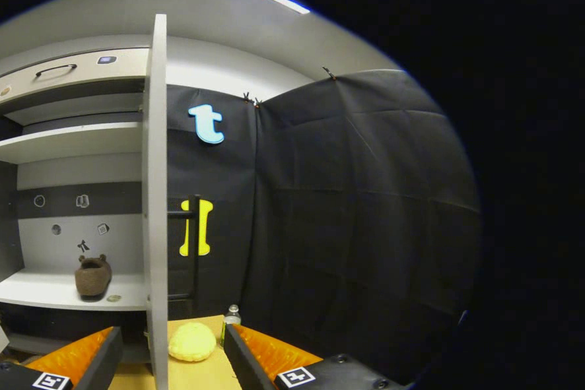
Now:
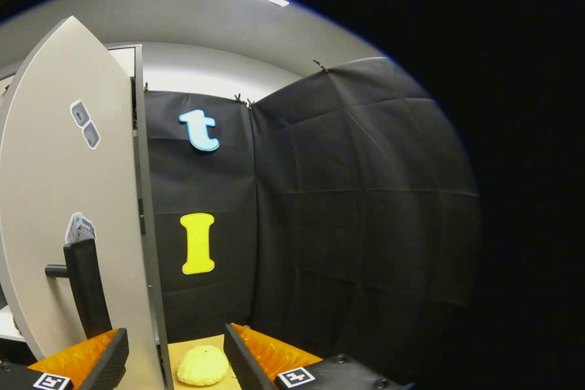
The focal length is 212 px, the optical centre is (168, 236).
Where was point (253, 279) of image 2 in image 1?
[245, 267]
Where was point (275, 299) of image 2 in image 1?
[264, 287]
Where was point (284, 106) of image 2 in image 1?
[289, 108]
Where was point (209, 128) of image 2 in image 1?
[216, 122]
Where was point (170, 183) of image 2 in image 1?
[174, 170]
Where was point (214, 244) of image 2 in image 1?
[211, 230]
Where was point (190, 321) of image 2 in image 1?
[183, 299]
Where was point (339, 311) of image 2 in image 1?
[323, 302]
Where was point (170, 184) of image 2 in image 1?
[174, 171]
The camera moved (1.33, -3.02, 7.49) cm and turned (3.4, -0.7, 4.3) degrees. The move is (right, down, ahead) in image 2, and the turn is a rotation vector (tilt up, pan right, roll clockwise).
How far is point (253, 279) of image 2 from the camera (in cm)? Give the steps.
Same point in image 1: (245, 267)
Lens distortion: too large to triangulate
Depth by eye ≈ 115.6 cm
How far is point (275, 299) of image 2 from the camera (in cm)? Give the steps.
Same point in image 1: (264, 287)
Lens distortion: too large to triangulate
Depth by eye ≈ 102.5 cm
